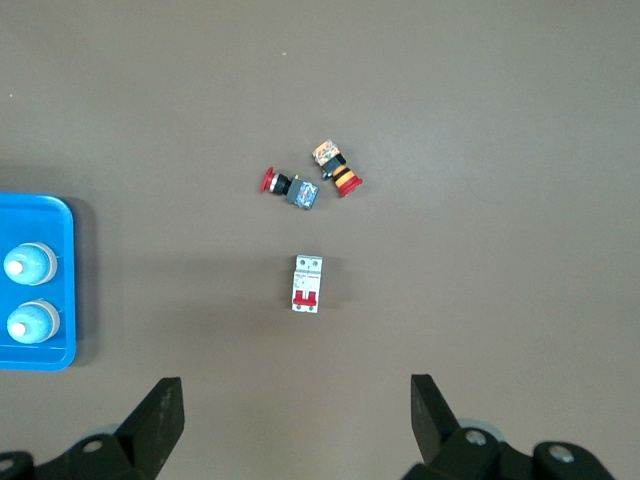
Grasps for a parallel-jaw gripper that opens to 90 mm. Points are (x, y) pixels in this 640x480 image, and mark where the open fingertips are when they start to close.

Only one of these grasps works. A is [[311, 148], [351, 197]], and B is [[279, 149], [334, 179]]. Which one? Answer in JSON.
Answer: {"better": "A", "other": "finger_hits_object"}

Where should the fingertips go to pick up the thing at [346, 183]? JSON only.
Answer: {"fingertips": [[319, 181], [351, 157]]}

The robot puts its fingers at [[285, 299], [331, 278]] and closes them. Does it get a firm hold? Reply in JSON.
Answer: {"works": true}

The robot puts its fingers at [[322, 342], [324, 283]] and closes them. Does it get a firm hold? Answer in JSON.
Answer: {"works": false, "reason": "finger_hits_object"}

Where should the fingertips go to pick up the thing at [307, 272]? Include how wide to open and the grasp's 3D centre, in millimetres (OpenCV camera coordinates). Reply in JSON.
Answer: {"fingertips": [[287, 277], [327, 279]], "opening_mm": 56, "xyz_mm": [-20, 52, 544]}

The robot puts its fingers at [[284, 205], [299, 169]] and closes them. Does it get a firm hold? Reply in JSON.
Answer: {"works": true}

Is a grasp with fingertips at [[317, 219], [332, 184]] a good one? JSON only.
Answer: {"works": false, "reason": "misses"}

